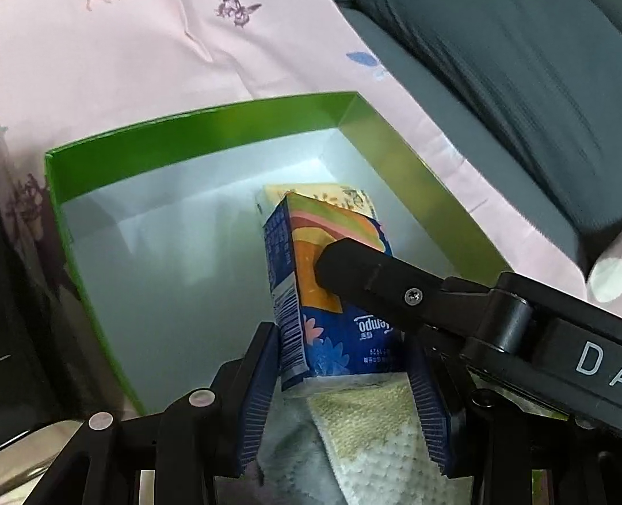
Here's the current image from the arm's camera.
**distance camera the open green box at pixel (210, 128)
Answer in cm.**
around 17.3 cm

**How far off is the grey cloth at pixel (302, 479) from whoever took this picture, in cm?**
around 13.2 cm

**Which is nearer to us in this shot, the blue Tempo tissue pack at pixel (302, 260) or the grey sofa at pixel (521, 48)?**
the blue Tempo tissue pack

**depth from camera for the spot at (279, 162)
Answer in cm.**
around 24.1 cm

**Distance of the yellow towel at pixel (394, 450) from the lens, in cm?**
around 14.4 cm

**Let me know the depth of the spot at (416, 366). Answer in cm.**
around 9.4 cm

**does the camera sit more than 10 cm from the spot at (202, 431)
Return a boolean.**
false

